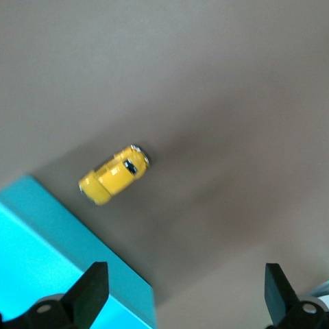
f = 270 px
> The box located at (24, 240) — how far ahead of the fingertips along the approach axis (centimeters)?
Approximately 25.3 centimeters.
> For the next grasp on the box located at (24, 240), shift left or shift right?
That's left.
